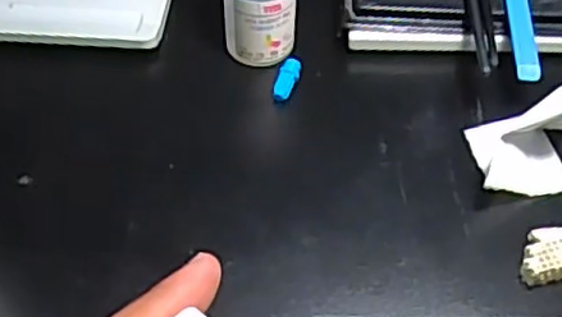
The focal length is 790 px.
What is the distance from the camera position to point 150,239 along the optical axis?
0.958 ft

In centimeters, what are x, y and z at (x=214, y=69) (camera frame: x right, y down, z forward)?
(-2.9, -3.9, 35.0)

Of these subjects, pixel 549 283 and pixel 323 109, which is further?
pixel 323 109

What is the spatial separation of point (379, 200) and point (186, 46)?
0.118 m

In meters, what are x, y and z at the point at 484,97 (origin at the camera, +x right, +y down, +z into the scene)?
(0.087, -0.026, 0.339)

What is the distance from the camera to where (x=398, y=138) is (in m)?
0.324

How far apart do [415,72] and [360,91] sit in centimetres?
2.8

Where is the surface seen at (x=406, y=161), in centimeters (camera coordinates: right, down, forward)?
(5.0, 0.1, 31.7)

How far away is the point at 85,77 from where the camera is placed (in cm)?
34.5

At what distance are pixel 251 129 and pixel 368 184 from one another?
5.4 centimetres

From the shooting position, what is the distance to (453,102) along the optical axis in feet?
1.102

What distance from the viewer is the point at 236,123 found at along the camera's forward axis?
33.0 cm

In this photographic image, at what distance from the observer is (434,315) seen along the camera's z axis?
271 millimetres

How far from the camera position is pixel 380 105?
33.6cm

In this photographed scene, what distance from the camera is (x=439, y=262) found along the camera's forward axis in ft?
0.937

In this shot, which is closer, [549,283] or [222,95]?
[549,283]

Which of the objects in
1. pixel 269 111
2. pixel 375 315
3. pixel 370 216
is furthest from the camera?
pixel 269 111

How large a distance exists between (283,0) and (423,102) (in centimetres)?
7.3

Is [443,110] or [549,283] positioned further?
[443,110]

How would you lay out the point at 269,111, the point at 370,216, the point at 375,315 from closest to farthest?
the point at 375,315 < the point at 370,216 < the point at 269,111

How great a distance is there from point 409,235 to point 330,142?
0.053 meters

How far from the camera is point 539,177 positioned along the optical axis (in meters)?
0.306

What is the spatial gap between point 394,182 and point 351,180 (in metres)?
0.017
